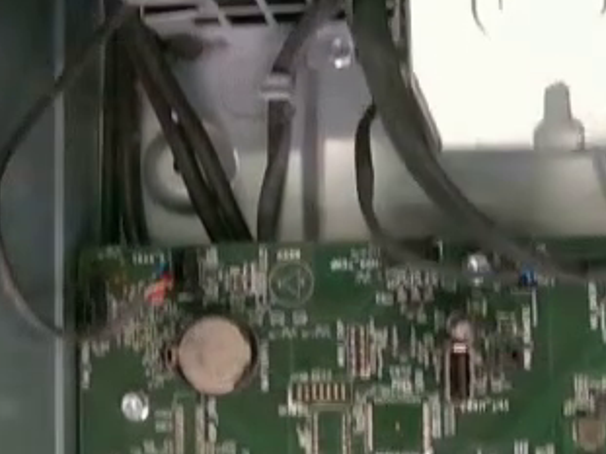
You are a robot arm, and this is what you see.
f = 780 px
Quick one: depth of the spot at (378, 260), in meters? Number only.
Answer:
0.209
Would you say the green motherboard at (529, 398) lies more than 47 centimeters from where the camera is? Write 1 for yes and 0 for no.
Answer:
0
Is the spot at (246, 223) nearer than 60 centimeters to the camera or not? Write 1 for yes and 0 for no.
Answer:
1
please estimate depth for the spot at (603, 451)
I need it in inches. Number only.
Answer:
7.7
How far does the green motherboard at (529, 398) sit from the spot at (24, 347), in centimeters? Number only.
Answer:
13.0
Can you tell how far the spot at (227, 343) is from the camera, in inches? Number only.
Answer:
8.2
